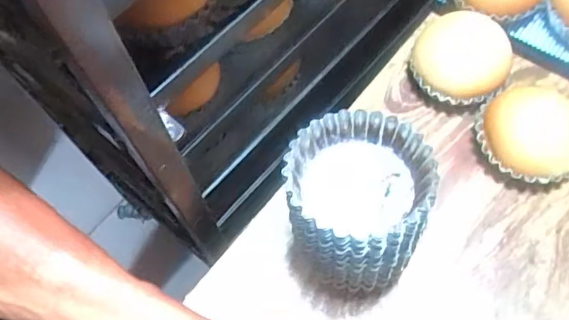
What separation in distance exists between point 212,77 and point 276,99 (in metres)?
0.124

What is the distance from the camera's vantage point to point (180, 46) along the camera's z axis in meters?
0.388

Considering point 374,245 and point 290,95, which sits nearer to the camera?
point 374,245

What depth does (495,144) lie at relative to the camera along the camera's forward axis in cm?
47.2

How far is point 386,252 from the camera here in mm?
338

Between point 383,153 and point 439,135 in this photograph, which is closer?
point 383,153

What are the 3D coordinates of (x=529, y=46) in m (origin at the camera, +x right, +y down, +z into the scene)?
(0.259, -0.120, 0.528)

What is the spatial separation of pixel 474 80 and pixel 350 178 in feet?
0.543

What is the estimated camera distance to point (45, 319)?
0.300 metres

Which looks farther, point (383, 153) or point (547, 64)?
point (547, 64)

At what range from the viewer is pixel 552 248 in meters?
0.451

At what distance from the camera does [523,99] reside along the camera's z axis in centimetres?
46.8

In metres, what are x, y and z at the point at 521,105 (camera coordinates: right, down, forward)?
(0.220, -0.051, 0.466)

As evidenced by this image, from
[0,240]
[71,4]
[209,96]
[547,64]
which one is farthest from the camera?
[547,64]

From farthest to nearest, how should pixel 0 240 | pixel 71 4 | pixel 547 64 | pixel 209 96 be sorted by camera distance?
pixel 547 64
pixel 209 96
pixel 0 240
pixel 71 4

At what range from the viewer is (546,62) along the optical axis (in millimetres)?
531

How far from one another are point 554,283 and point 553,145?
0.405 ft

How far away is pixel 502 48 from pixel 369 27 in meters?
0.175

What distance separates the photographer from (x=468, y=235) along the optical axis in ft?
1.519

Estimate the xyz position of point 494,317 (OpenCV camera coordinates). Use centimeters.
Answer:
(18.1, 13.6, 43.4)

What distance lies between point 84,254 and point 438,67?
36.5 cm

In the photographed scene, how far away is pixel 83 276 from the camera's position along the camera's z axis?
0.300 m

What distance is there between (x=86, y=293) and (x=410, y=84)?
381 millimetres
